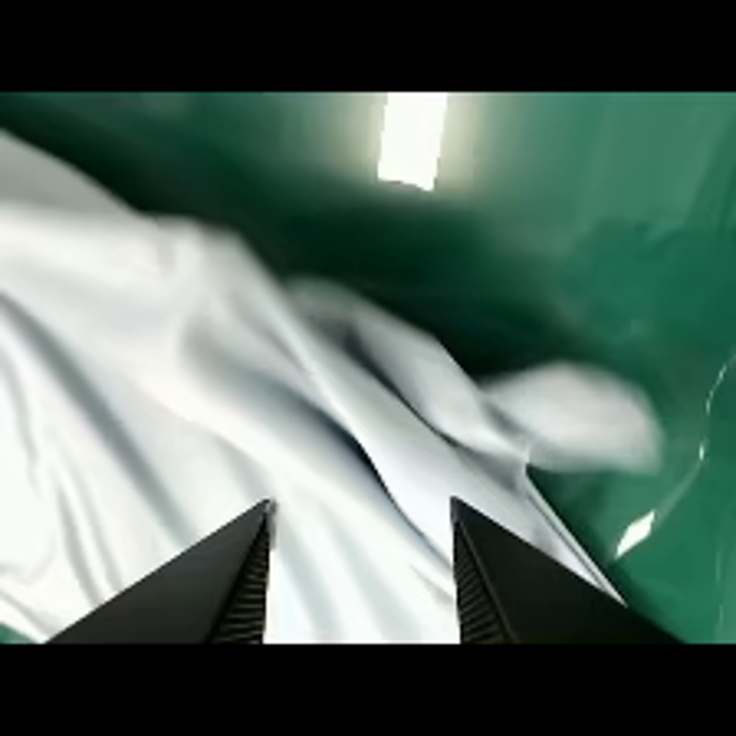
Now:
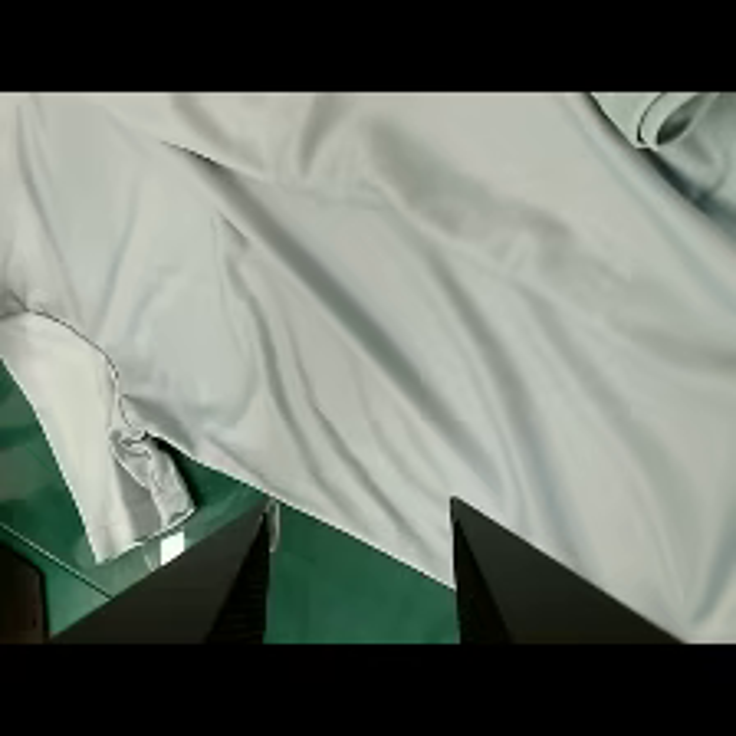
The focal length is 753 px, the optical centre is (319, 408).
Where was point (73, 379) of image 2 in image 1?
out of view
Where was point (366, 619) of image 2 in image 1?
out of view
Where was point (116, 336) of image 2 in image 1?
out of view
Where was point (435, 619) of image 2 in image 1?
out of view
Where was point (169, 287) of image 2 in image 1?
out of view
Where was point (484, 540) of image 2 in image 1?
on the gripper
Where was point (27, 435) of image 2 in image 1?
out of view
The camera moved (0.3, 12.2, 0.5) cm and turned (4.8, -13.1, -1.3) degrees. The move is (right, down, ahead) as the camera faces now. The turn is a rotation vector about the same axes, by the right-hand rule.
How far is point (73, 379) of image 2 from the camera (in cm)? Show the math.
In image 1: out of view, so can't triangulate
Depth by eye ≈ 52.2 cm
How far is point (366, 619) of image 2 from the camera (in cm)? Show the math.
In image 1: out of view, so can't triangulate
Depth by eye ≈ 40.9 cm
